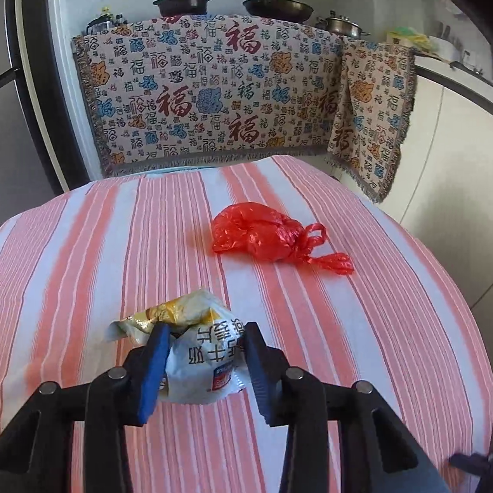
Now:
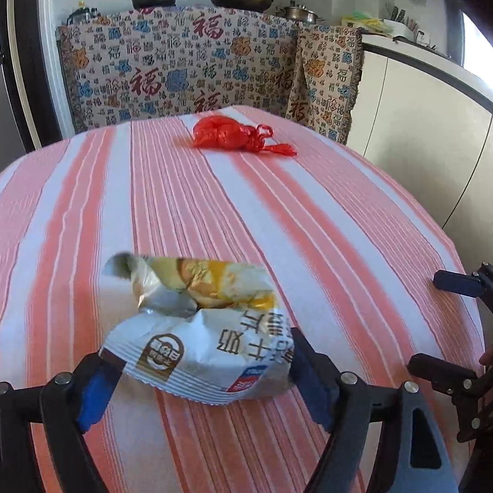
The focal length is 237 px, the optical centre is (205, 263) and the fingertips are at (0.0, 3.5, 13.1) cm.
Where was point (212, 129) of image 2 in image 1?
[240, 230]
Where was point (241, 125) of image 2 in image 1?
[282, 223]
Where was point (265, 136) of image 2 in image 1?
[315, 242]
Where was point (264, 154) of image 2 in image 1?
[309, 269]
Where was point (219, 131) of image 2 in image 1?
[249, 234]
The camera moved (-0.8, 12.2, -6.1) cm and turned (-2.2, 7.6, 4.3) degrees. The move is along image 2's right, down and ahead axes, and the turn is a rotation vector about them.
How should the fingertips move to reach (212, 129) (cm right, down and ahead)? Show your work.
Same point in image 1: (240, 230)
Lens distortion: too large to triangulate
Depth by eye ≈ 24.5 cm
Right of the camera ≈ 0.8 cm
Down from the camera ≈ -15.7 cm
From the fingertips = (right, down, depth) − fingertips = (0.8, -15.7, 24.5) − (0.0, 3.5, 13.1) = (0.8, -19.2, 11.4) cm
If I closed now, would that point be between the fingertips? no
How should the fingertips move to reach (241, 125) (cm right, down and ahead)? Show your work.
Same point in image 1: (282, 223)
Lens distortion: too large to triangulate
Depth by eye ≈ 24.4 cm
Right of the camera ≈ 4.2 cm
Down from the camera ≈ -16.4 cm
From the fingertips = (right, down, depth) − fingertips = (4.2, -16.4, 24.4) − (0.0, 3.5, 13.1) = (4.2, -19.9, 11.3) cm
If I closed now, would that point be between the fingertips? no
